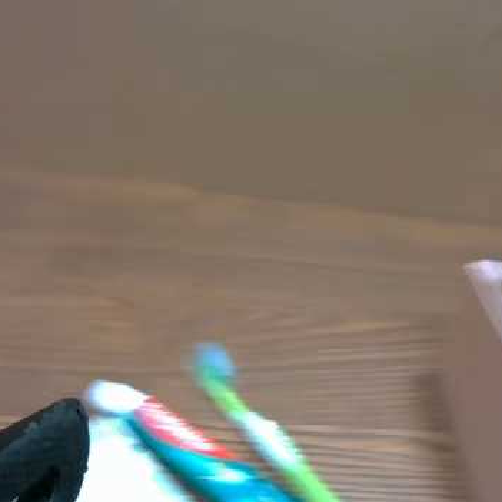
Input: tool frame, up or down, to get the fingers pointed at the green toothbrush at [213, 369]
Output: down
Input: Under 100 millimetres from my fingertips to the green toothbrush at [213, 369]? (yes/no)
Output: no
